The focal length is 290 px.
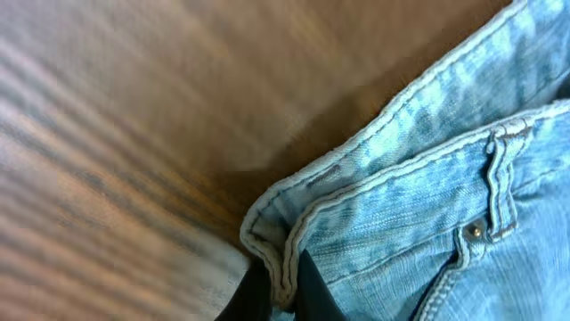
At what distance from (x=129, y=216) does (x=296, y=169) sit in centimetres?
5.0

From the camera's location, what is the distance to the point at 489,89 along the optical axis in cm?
9.6

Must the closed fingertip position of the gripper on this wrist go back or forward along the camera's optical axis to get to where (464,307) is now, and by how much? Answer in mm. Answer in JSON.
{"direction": "forward", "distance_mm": 35}

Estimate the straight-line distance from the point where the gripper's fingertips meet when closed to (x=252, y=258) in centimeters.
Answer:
1.2

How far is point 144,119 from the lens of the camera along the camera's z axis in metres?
0.07

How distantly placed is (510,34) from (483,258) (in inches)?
3.35

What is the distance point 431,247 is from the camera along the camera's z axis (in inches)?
4.32

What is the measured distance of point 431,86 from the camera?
0.297 feet

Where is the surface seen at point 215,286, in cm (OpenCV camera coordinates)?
(-2.4, 4.3, 10.0)

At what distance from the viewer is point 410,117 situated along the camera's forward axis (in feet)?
0.30

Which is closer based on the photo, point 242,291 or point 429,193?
point 242,291

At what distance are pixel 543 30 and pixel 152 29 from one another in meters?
0.12

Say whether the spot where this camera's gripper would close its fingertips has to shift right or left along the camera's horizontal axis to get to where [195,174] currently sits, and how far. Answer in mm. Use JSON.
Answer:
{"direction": "left", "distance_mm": 25}

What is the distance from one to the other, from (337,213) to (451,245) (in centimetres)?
5.5

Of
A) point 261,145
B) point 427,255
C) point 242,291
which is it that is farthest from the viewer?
point 427,255

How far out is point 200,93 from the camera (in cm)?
7.6

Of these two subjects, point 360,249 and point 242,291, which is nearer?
point 242,291

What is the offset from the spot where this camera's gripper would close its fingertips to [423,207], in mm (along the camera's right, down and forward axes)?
(49, -18, 5)

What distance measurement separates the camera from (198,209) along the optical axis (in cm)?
8.7

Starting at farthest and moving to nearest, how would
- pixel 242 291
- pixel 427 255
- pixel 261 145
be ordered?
pixel 427 255 → pixel 261 145 → pixel 242 291

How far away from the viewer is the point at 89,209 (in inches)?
3.06

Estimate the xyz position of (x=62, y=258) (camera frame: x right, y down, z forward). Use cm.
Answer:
(-6.2, 2.7, 8.0)

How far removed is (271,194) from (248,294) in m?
0.03

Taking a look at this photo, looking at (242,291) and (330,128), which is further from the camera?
(330,128)

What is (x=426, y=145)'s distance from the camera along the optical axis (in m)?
0.10

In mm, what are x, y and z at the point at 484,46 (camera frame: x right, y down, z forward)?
(64, -37, 92)

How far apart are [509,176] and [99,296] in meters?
0.14
